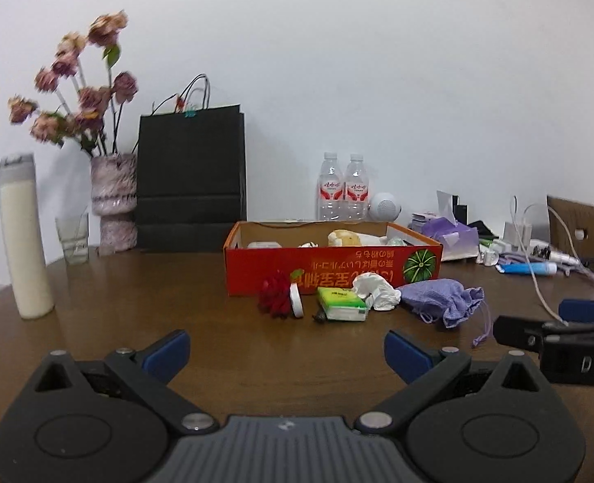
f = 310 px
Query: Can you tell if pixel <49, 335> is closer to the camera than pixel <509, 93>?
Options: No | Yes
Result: Yes
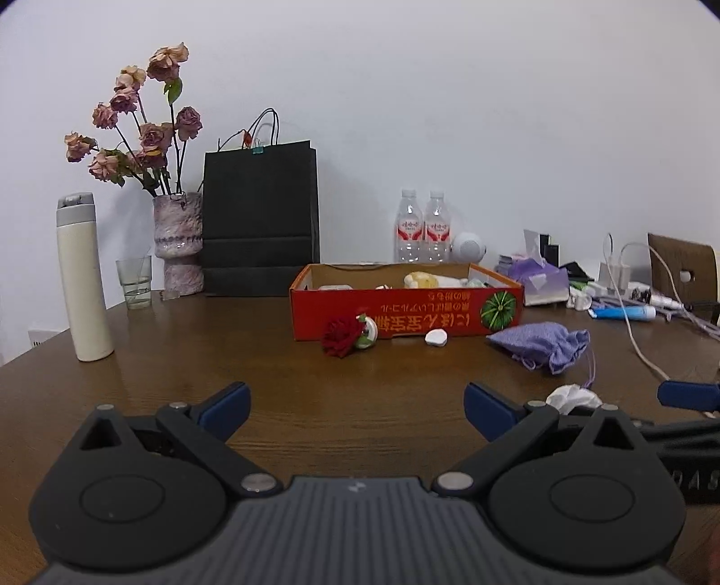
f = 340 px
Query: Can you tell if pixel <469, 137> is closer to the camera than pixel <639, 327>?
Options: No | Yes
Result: No
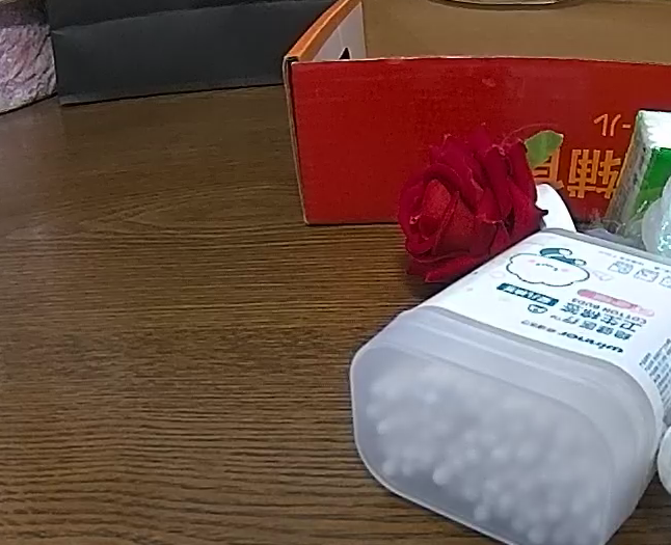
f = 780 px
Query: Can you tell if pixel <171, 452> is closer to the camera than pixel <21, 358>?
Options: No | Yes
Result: Yes
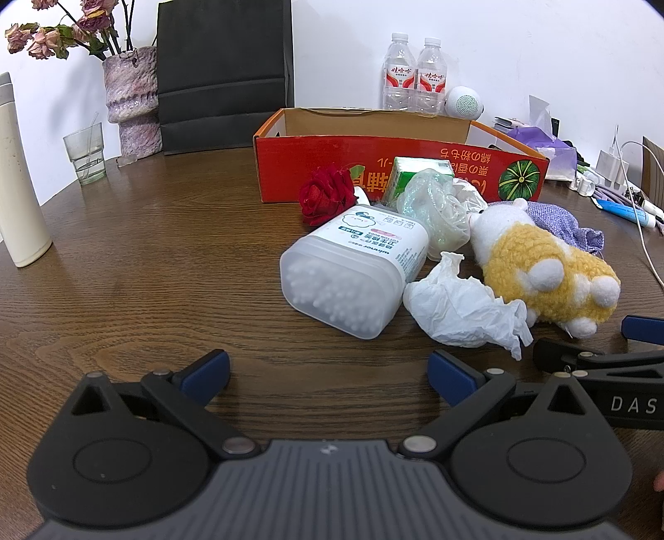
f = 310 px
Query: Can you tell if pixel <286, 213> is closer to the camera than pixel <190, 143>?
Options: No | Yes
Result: Yes
